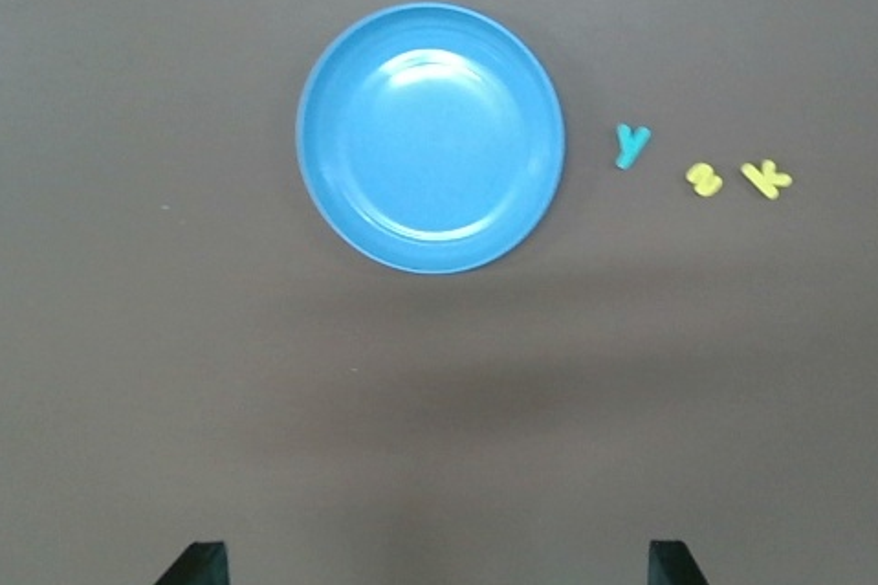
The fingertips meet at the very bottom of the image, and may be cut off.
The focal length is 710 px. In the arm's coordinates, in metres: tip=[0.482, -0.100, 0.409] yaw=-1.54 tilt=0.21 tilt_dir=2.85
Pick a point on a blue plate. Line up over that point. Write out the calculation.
Blue plate: at (429, 116)
Spot straight below the gripper: (506, 222)
Gap right in the image ≈ -0.058 m
Gap up in the image ≈ 0.080 m
Image right, in the arm's axes = (cos(yaw), sin(yaw)) = (cos(-1.54), sin(-1.54)) = (0.031, -1.000)
Image up, in the arm's axes = (-sin(yaw), cos(yaw)) = (1.000, 0.031)
Move = gap right * image right + gap up * image up = -0.058 * (0.031, -1.000) + 0.080 * (1.000, 0.031) = (0.078, 0.060) m
Goal = tip + move = (0.482, -0.100) + (0.078, 0.060) = (0.560, -0.040) m
Distance to move = sqrt(0.078^2 + 0.060^2) = 0.098 m
Lined up before the move (within 0.02 m)? 0.098 >= 0.02, so no
